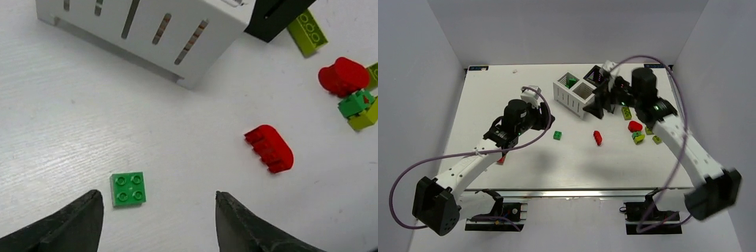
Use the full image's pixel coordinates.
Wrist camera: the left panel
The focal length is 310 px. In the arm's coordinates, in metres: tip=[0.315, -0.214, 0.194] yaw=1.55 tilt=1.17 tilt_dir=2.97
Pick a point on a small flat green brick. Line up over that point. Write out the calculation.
Small flat green brick: pixel (128, 190)
Where the gripper would land: (103, 223)
Offset right in the picture ≈ 0.020 m
Offset up in the picture ≈ 0.032 m
Picture right, in the arm's axes = (cos(yaw), sin(yaw)) = (cos(1.55), sin(1.55)) = (0.021, 1.000)
Picture up, in the arm's axes = (-sin(yaw), cos(yaw)) = (-1.000, 0.021)
Move = offset right × picture right + offset up × picture up = 0.020 × (0.021, 1.000) + 0.032 × (-1.000, 0.021) = (-0.032, 0.021) m
Target = tip + move = (0.315, -0.214) + (-0.032, 0.021) = (0.283, -0.193) m
Length of the move = √((-0.032)² + 0.021²) = 0.038 m
Lined up before the move (within 0.02 m)? 0.038 ≥ 0.02, so no
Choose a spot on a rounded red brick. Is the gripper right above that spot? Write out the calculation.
Rounded red brick: pixel (269, 148)
Where the gripper would land: (103, 223)
Offset right in the picture ≈ 0.185 m
Offset up in the picture ≈ 0.090 m
Picture right, in the arm's axes = (cos(yaw), sin(yaw)) = (cos(1.55), sin(1.55)) = (0.021, 1.000)
Picture up, in the arm's axes = (-sin(yaw), cos(yaw)) = (-1.000, 0.021)
Move = offset right × picture right + offset up × picture up = 0.185 × (0.021, 1.000) + 0.090 × (-1.000, 0.021) = (-0.086, 0.187) m
Target = tip + move = (0.315, -0.214) + (-0.086, 0.187) = (0.229, -0.027) m
Length of the move = √((-0.086)² + 0.187²) = 0.206 m
Lined up (within 0.02 m)? 0.206 ≥ 0.02, so no
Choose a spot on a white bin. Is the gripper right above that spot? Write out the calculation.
White bin: pixel (135, 10)
Where the gripper would land: (103, 223)
Offset right in the picture ≈ 0.005 m
Offset up in the picture ≈ 0.186 m
Picture right, in the arm's axes = (cos(yaw), sin(yaw)) = (cos(1.55), sin(1.55)) = (0.021, 1.000)
Picture up, in the arm's axes = (-sin(yaw), cos(yaw)) = (-1.000, 0.021)
Move = offset right × picture right + offset up × picture up = 0.005 × (0.021, 1.000) + 0.186 × (-1.000, 0.021) = (-0.186, 0.009) m
Target = tip + move = (0.315, -0.214) + (-0.186, 0.009) = (0.129, -0.205) m
Length of the move = √((-0.186)² + 0.009²) = 0.186 m
Lined up (within 0.02 m)? 0.186 ≥ 0.02, so no
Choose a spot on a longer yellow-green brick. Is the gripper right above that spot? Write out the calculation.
Longer yellow-green brick: pixel (307, 32)
Where the gripper would land: (103, 223)
Offset right in the picture ≈ 0.267 m
Offset up in the picture ≈ 0.275 m
Picture right, in the arm's axes = (cos(yaw), sin(yaw)) = (cos(1.55), sin(1.55)) = (0.021, 1.000)
Picture up, in the arm's axes = (-sin(yaw), cos(yaw)) = (-1.000, 0.021)
Move = offset right × picture right + offset up × picture up = 0.267 × (0.021, 1.000) + 0.275 × (-1.000, 0.021) = (-0.269, 0.273) m
Target = tip + move = (0.315, -0.214) + (-0.269, 0.273) = (0.046, 0.059) m
Length of the move = √((-0.269)² + 0.273²) = 0.383 m
Lined up (within 0.02 m)? 0.383 ≥ 0.02, so no
